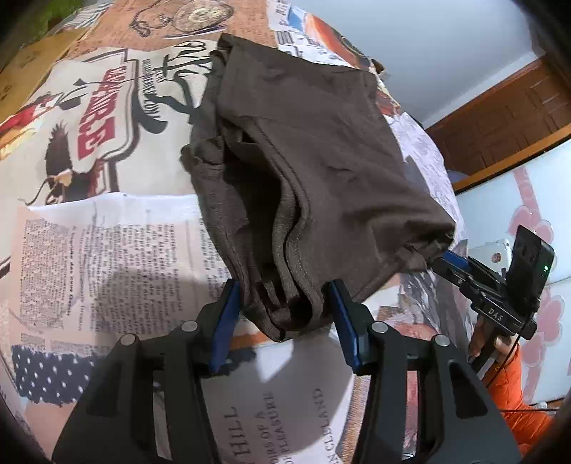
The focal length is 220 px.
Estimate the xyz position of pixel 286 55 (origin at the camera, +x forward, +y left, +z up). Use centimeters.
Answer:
(20.4, -0.1, 21.3)

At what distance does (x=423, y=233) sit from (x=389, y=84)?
6.214 ft

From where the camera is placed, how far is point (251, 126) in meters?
0.130

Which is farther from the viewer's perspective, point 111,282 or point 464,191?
point 464,191

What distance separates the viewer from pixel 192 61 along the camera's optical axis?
0.649 ft

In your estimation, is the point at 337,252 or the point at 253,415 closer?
the point at 253,415

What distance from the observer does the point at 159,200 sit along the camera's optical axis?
0.123 metres

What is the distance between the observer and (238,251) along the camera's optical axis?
0.395ft

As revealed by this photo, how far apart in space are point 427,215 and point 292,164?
0.131 m

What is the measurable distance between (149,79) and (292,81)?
17.6 centimetres

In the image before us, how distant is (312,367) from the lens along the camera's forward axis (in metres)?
0.101

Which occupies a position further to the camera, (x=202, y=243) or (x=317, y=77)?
(x=317, y=77)

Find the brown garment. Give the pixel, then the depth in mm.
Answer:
(314,150), 147 mm

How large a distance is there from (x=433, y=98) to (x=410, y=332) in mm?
2293

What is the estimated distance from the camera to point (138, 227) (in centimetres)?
11.1

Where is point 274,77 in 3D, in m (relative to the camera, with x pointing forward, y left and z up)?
(0.183, 0.012, 0.154)

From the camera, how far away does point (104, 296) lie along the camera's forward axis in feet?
0.288

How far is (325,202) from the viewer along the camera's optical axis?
126 millimetres

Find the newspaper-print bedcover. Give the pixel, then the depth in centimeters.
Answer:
(106, 235), 10.1 centimeters
